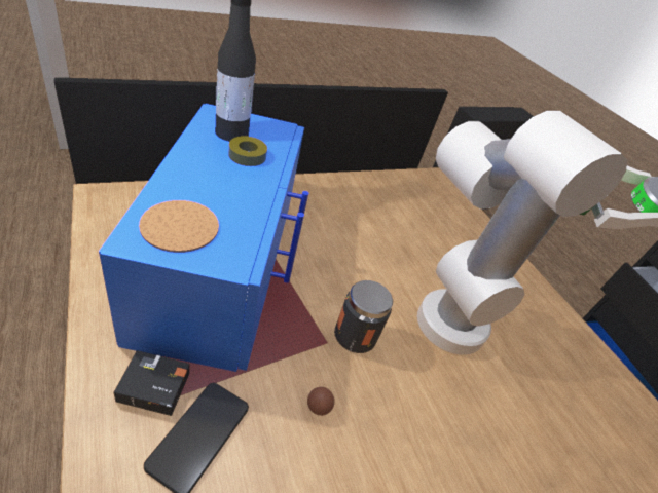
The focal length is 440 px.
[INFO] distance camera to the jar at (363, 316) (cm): 67.9
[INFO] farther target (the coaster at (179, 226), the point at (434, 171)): point at (434, 171)
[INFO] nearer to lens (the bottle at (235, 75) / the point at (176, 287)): point at (176, 287)
